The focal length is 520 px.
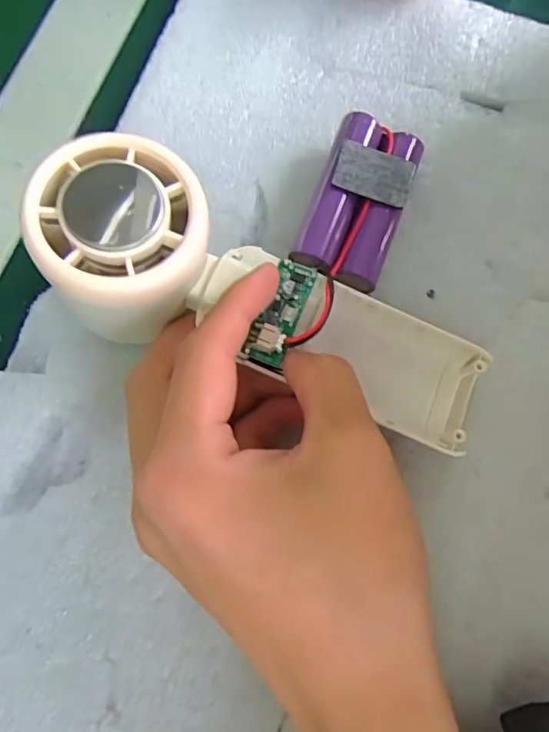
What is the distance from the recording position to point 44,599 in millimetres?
185

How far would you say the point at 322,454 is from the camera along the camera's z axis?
139 mm

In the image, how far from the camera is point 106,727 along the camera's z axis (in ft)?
0.575

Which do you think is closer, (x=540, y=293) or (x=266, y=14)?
(x=540, y=293)

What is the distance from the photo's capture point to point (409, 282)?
0.705 feet

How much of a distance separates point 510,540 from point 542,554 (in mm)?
12

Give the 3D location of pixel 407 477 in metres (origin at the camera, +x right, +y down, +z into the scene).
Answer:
(0.050, 0.042, 0.197)

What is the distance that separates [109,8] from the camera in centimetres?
25.5

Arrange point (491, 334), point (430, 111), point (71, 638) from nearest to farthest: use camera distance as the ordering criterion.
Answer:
point (71, 638) < point (491, 334) < point (430, 111)

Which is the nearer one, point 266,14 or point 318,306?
point 318,306

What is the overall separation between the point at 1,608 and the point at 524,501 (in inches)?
7.60

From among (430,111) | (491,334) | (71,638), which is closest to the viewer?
(71,638)

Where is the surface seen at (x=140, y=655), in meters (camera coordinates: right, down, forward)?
(-0.047, 0.101, 0.182)

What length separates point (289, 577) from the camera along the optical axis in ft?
0.420

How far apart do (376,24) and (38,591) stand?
0.905 ft

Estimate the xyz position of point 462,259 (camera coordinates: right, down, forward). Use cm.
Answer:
(7.9, -4.5, 21.8)

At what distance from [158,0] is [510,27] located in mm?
171

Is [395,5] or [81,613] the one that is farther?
[395,5]

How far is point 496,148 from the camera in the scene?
23.0 centimetres

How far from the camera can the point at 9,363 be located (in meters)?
0.209

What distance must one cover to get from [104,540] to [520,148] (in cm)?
23.7

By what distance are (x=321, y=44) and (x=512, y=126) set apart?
0.310 feet

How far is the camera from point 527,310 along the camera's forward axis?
0.698 feet
